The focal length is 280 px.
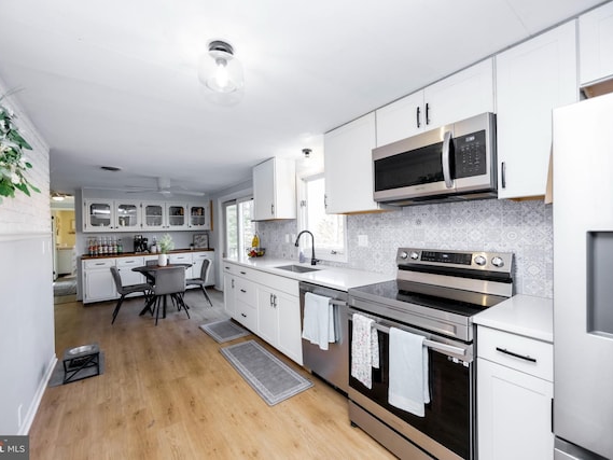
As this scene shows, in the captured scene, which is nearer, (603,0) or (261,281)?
(603,0)

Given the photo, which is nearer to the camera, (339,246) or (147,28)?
(147,28)

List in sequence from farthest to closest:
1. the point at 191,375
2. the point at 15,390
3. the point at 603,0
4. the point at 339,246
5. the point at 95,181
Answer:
the point at 95,181, the point at 339,246, the point at 191,375, the point at 15,390, the point at 603,0

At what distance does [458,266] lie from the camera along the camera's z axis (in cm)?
189

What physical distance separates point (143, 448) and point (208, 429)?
0.38 m

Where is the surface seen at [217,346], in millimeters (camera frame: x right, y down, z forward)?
(-1017, 1317, 3182)

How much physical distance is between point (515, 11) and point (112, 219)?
21.4 ft

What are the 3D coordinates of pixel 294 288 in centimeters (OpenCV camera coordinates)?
(-11, 53, 256)

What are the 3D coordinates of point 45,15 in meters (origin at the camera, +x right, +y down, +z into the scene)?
(-1.08, -0.89, 1.14)

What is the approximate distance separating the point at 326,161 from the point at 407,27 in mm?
1392

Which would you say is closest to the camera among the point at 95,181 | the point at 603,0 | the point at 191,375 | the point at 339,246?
the point at 603,0

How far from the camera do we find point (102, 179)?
184 inches

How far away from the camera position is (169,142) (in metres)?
2.84

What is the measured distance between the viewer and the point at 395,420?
1629 mm

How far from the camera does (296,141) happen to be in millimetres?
2932

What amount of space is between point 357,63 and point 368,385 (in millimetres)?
1909

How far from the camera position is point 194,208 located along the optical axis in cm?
651

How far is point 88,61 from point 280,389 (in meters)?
2.54

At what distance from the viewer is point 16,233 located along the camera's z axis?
1788 mm

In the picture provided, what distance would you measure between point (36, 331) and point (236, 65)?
2536 mm

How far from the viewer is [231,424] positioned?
1.92 meters

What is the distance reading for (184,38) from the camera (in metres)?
1.31

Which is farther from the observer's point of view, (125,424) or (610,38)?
(125,424)
